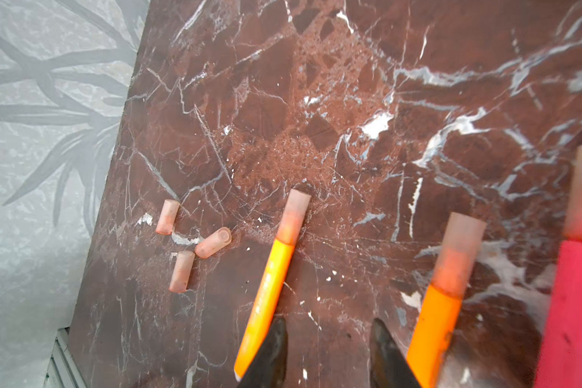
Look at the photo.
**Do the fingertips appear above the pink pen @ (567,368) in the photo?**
Yes.

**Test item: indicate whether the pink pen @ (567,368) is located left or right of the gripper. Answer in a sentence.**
The side of the gripper that the pink pen @ (567,368) is on is the right.

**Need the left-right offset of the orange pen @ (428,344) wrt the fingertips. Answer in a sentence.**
In the left-right direction, the orange pen @ (428,344) is displaced from the claw by 1.9 inches right.

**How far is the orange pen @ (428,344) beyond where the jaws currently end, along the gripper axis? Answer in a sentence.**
In the gripper's forward direction, the gap from the tips to the orange pen @ (428,344) measures 0.5 inches.

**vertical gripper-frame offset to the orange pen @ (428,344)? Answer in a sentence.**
Seen from the wrist camera, the orange pen @ (428,344) sits off the gripper axis vertically, at 1.1 inches down.

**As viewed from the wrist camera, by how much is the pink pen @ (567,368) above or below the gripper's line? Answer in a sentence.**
The up/down offset of the pink pen @ (567,368) from the tool axis, in the end effector's frame, is 0.3 inches down.

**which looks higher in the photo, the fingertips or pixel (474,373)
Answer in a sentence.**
The fingertips are higher in the photo.

